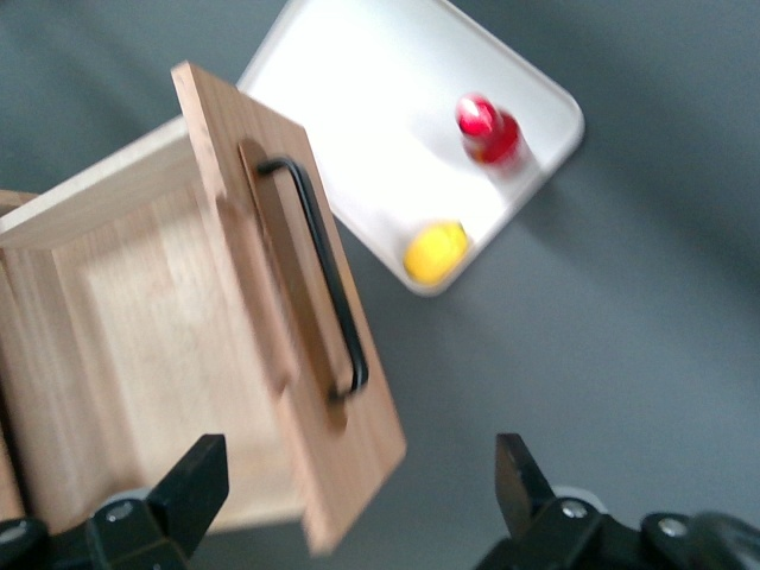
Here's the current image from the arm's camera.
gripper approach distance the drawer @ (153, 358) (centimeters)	27.7
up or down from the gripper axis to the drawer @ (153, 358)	down
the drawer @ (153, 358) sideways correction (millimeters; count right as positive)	-214
